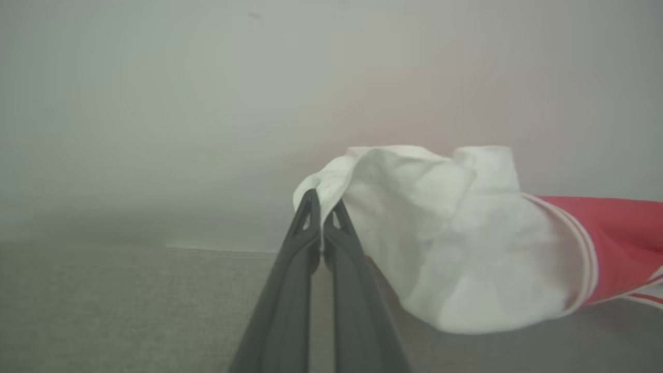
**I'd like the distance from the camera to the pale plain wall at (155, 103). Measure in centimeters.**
Roughly 25.7cm.

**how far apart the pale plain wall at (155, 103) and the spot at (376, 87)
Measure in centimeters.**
Roughly 22.7cm in a straight line.

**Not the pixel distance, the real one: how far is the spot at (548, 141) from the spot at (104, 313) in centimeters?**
44.8cm or so.

